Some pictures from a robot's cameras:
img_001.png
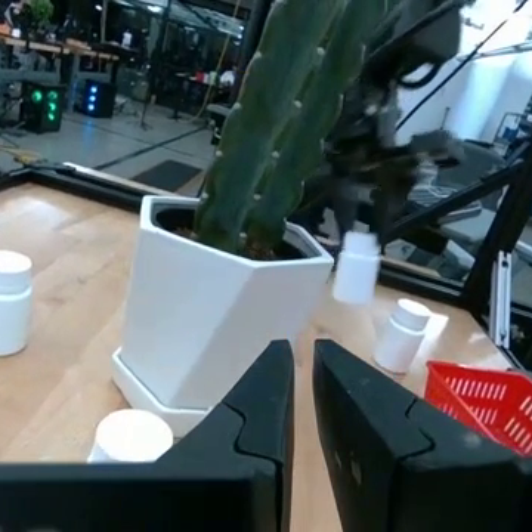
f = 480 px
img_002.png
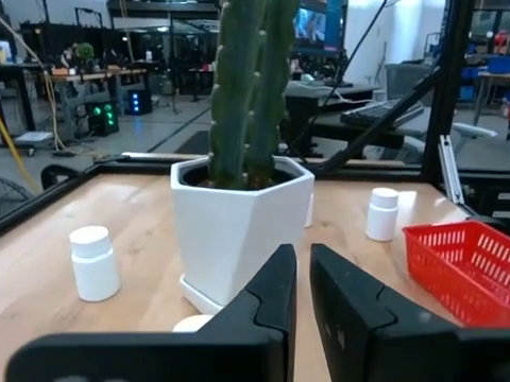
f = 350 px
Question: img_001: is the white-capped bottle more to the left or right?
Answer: left

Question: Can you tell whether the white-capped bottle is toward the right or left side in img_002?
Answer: left

